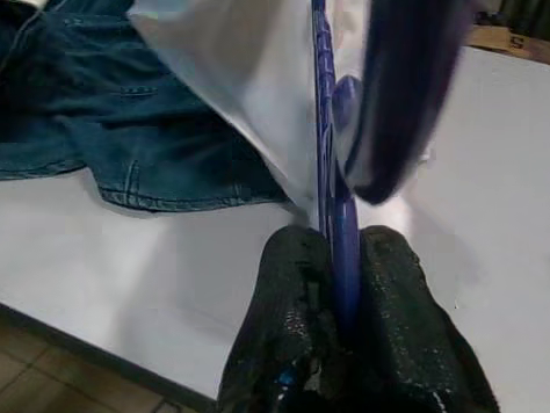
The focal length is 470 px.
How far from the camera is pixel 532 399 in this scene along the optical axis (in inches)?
8.50

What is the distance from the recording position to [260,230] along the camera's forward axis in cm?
29.8

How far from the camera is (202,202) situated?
311 mm

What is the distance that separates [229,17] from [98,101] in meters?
0.212

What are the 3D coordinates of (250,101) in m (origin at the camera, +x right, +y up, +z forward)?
(-0.013, 0.056, 0.249)

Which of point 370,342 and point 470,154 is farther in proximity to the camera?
point 470,154

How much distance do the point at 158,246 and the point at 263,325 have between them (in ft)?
0.749

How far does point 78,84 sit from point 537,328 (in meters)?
0.375

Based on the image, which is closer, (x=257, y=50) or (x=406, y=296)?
(x=406, y=296)

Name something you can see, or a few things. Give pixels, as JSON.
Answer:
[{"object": "blue wire hanger", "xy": [320, 89]}]

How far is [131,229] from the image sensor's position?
0.959 feet

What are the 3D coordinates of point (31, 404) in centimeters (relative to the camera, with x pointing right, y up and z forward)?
(-47.3, -38.6, 93.2)

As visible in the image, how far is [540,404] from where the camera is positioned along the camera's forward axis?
214 millimetres

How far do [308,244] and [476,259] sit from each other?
0.825 feet

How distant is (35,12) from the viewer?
1.154 feet

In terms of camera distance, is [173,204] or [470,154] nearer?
[173,204]

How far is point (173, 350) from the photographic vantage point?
0.743 ft

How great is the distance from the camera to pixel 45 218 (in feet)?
0.966
